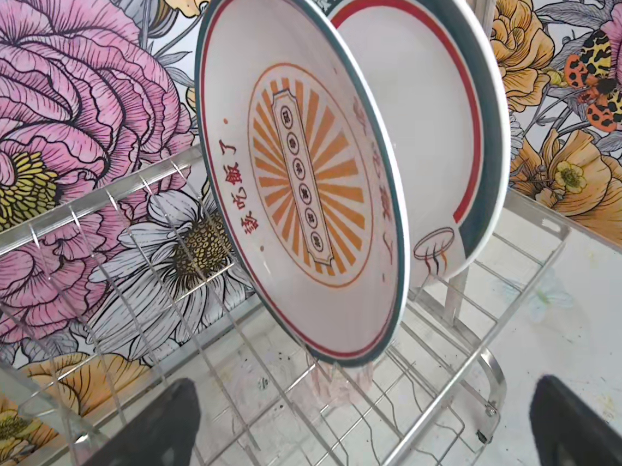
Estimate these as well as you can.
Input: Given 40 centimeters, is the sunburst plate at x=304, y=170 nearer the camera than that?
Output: yes
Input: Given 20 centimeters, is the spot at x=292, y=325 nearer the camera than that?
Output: no
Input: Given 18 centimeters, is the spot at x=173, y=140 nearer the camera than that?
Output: no
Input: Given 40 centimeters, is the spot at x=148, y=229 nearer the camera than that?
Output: no
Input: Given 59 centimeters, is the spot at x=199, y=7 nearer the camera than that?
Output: yes
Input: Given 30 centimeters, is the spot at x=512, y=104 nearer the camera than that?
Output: no
